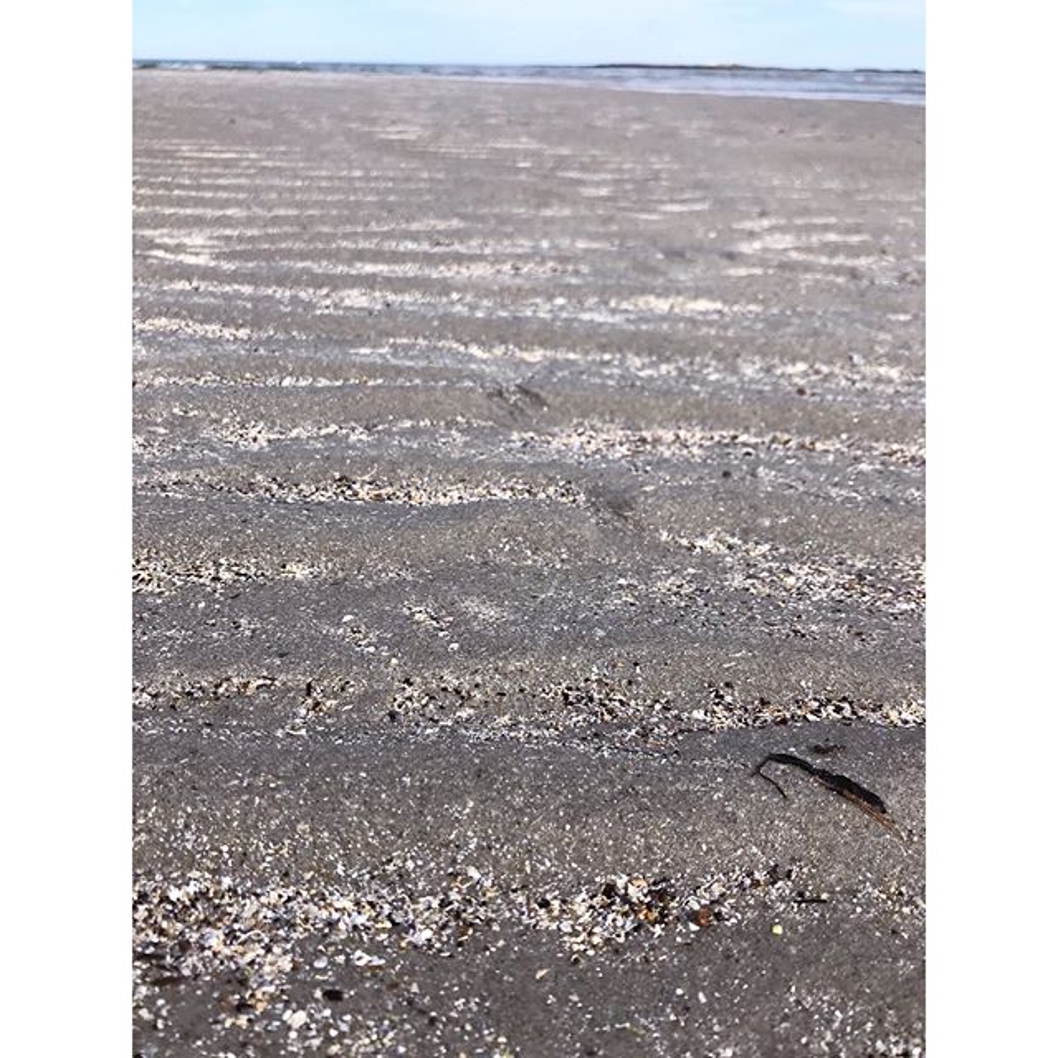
Measured from the camera, the dark seaweed piece located at (834, 787) is 1.88 metres away.
